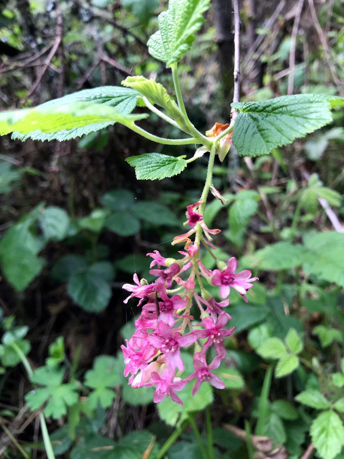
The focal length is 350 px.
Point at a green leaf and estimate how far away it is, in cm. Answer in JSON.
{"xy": [84, 96], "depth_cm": 11.7}
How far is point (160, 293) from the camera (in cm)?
9.5
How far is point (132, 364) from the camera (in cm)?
11.0
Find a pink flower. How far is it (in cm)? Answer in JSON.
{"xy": [171, 344], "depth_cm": 10.0}
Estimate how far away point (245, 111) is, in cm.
11.1
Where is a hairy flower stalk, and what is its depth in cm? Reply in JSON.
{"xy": [176, 308], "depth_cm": 9.9}
